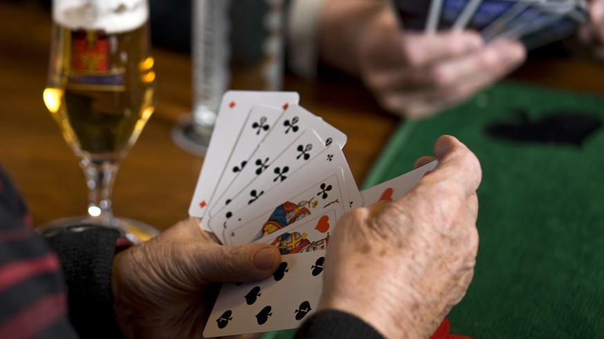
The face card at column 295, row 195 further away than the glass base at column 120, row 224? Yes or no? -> no
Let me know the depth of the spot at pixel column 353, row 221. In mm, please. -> Looks like 531 millimetres.
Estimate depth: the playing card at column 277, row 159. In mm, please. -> Roughly 617 millimetres from the viewpoint.
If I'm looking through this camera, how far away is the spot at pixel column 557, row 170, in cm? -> Close to 80.7 centimetres.
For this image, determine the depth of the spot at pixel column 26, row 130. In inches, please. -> Close to 32.9 inches.
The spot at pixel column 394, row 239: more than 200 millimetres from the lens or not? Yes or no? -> yes
